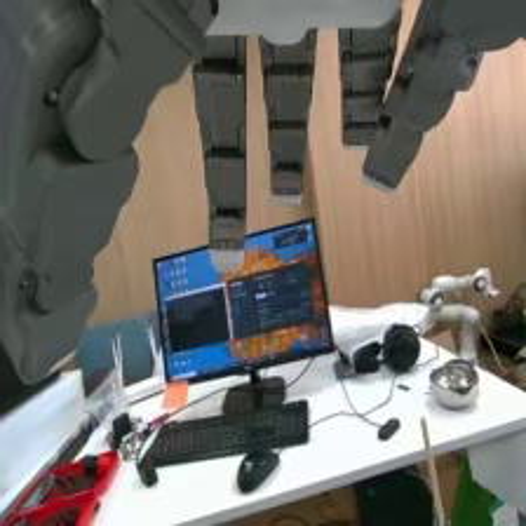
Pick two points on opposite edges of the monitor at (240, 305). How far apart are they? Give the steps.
True span ~ 52.5 cm
Edges: (161, 325), (322, 285)
Span in the image = sqrt((322 - 161)**2 + (325 - 285)**2) = 166 px
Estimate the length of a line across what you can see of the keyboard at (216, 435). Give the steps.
True span ~ 42.7 cm
Edges: (150, 447), (307, 421)
Span in the image = sqrt((307 - 150)**2 + (447 - 421)**2) = 159 px
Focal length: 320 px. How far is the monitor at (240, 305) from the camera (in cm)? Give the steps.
Distance from the camera = focal length * true span / span in the image = 320 * 52.5 / 166 = 101.2 cm
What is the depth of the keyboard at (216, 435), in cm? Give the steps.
Distance from the camera = focal length * true span / span in the image = 320 * 42.7 / 159 = 85.9 cm
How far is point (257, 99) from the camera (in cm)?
257.0
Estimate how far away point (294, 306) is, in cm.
99.9
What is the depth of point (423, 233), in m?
2.586
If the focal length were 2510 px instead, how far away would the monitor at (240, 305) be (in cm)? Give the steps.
Distance from the camera = focal length * true span / span in the image = 2510 * 52.5 / 166 = 793.8 cm
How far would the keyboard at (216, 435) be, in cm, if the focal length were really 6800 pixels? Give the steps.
Distance from the camera = focal length * true span / span in the image = 6800 * 42.7 / 159 = 1826.2 cm
